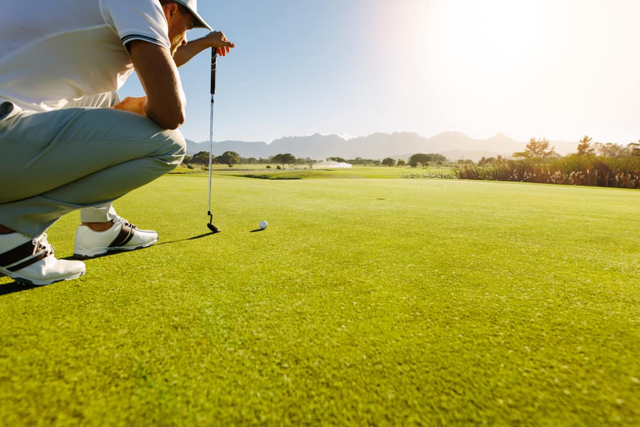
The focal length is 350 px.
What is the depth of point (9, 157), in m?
1.24
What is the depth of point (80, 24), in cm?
124.6
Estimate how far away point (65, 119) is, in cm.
126.0
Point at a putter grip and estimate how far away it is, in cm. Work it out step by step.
Position in the image: (213, 69)
Opposite edges: (212, 94), (214, 47)
Apparent size = √((214 − 212)² + (94 − 47)²) = 47 px
Physical size ≈ 22.2 cm
Distance = focal length × physical size / apparent size = 350 × 22.2 / 47 = 165.3 cm
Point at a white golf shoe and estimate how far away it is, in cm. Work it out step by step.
Position in the image: (112, 239)
Opposite edges: (75, 244), (157, 233)
Apparent size = √((157 − 75)² + (244 − 233)²) = 83 px
Physical size ≈ 33.2 cm
Distance = focal length × physical size / apparent size = 350 × 33.2 / 83 = 140.0 cm
